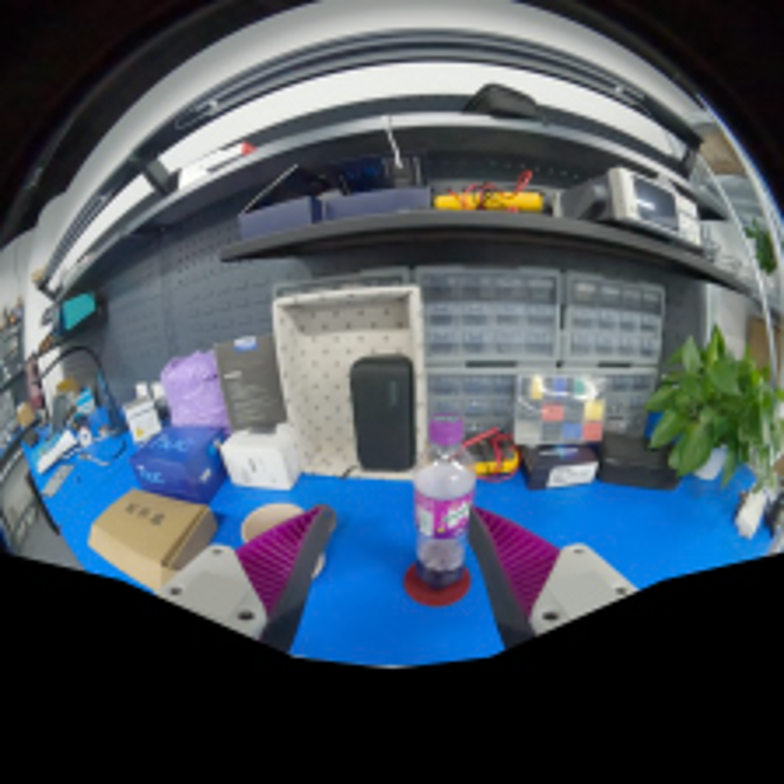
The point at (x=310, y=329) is 27.9 centimetres above the tabletop.
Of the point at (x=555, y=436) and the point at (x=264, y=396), the point at (x=555, y=436) is lower.
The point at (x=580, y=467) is 4.3 centimetres above the tabletop.
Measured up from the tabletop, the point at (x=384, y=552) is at 0.0 centimetres.
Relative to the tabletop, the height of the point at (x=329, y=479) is 0.0 centimetres.
